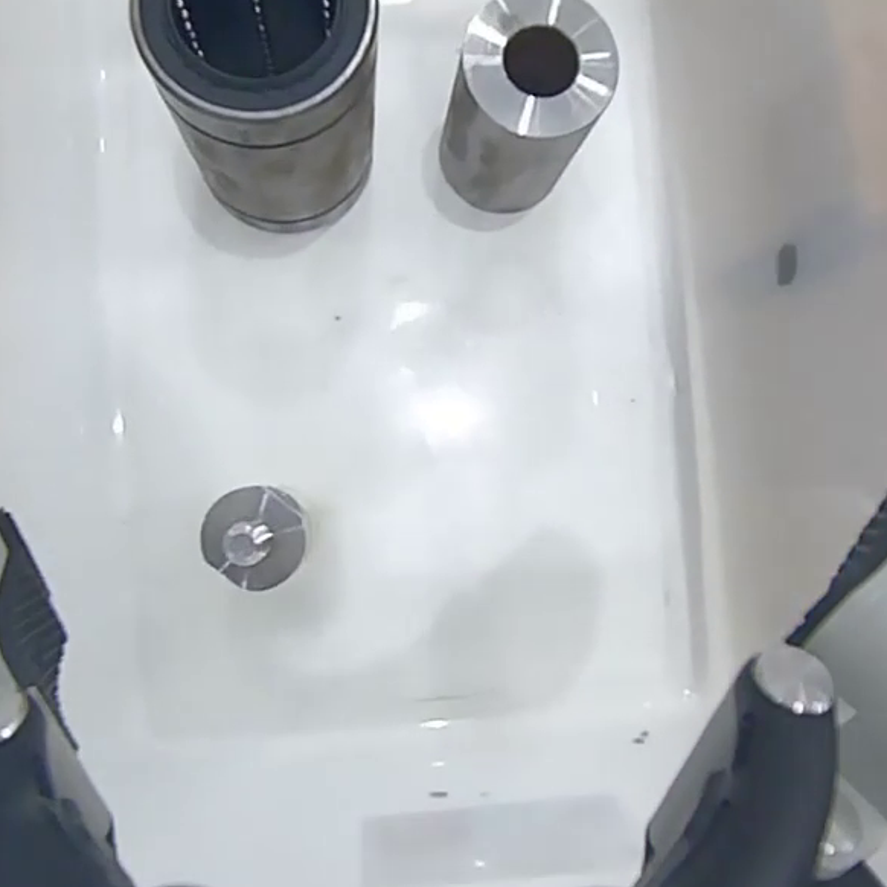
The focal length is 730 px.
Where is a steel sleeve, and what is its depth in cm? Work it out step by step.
Position in the image: (529, 92)
Edges: (453, 84), (600, 115)
Size in the image = √((600 − 453)² + (115 − 84)²) = 150 px
Physical size ≈ 3.6 cm
Depth = focal length × physical size / size in the image = 730 × 3.6 / 150 = 17.5 cm
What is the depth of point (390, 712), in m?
0.220
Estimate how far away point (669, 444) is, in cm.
22.4
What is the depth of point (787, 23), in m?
0.164
